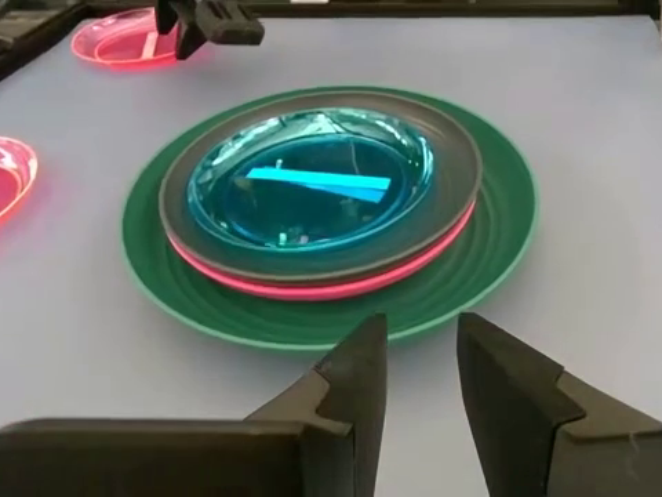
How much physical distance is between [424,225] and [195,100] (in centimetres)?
29.8

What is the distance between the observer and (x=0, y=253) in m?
0.310

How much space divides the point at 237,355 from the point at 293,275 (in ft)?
0.174

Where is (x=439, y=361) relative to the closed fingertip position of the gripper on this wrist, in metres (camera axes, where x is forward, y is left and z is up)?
(0.112, -0.033, -0.036)

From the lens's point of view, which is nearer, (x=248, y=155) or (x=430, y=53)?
(x=248, y=155)

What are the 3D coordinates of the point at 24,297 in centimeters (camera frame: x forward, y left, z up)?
(28.0, 17.8, -2.9)

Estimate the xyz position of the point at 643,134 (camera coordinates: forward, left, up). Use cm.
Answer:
(34.1, -25.7, 9.4)

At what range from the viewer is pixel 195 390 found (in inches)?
8.89

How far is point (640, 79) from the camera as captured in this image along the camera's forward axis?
40.6cm

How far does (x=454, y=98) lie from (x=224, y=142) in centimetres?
21.7

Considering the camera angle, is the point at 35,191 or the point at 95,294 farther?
the point at 35,191

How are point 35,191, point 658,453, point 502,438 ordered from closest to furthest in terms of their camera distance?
point 658,453 < point 502,438 < point 35,191

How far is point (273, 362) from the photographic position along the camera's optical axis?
231mm

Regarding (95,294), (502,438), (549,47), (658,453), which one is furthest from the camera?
(549,47)

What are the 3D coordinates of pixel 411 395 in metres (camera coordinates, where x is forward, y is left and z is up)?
(0.209, -0.039, -0.070)

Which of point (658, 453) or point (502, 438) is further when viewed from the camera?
point (502, 438)

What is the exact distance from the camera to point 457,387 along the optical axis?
209mm

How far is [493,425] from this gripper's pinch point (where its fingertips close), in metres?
0.033

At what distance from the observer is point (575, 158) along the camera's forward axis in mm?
326

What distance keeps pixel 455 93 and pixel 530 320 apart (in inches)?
10.19

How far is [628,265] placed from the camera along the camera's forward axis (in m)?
0.248

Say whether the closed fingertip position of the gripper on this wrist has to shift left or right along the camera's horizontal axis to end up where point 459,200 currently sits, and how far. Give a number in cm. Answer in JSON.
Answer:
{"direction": "right", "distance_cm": 5.0}

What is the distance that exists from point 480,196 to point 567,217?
2.49 inches

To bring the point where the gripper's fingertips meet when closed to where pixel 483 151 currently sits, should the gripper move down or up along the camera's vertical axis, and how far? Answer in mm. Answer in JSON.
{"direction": "up", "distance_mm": 88}

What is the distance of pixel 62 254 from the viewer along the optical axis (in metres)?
0.303

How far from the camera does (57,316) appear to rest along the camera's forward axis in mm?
267

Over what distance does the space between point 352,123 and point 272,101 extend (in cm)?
6.4
